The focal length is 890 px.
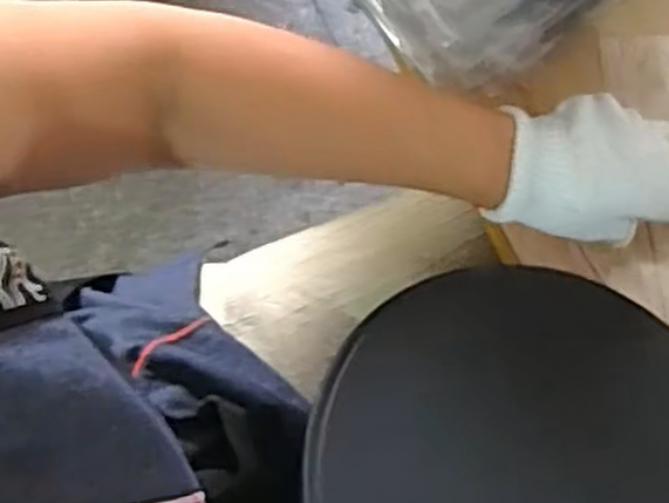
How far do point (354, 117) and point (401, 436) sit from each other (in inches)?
9.16

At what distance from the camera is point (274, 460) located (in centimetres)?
49.5

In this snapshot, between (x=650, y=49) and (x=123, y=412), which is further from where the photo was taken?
(x=650, y=49)

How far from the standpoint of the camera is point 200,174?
1.515 m

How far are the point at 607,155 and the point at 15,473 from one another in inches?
13.19

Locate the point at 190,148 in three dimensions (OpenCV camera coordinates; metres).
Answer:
(-0.066, -0.049, 0.423)

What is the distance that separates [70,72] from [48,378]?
0.132 meters

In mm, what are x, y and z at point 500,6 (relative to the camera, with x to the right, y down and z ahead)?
(88, -131, 458)

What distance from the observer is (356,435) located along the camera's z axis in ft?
1.894

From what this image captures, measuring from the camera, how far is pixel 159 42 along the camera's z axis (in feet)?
1.298

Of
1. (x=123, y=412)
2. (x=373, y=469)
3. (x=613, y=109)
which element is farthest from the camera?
(x=373, y=469)

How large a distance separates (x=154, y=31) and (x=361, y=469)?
305 mm

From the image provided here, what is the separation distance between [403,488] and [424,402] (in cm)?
5.3

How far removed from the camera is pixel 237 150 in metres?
0.435

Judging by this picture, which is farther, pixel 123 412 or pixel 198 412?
pixel 198 412

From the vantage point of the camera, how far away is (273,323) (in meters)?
0.599

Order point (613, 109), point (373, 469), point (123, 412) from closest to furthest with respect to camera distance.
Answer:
point (123, 412), point (613, 109), point (373, 469)

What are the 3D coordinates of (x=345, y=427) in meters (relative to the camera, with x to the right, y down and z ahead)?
(0.009, 0.109, 0.579)

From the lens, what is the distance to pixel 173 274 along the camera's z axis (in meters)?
0.613

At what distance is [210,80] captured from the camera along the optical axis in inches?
16.09

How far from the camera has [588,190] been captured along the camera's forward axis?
19.02 inches

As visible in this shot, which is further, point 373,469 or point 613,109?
point 373,469

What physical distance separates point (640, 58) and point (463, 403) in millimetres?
262
